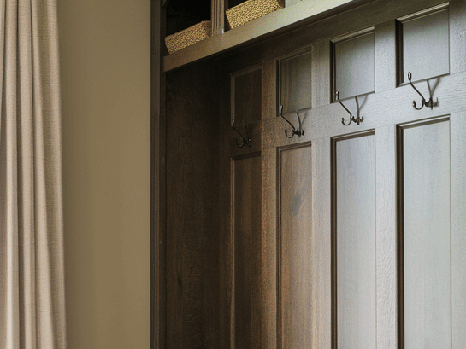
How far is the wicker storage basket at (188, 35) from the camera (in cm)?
374.0
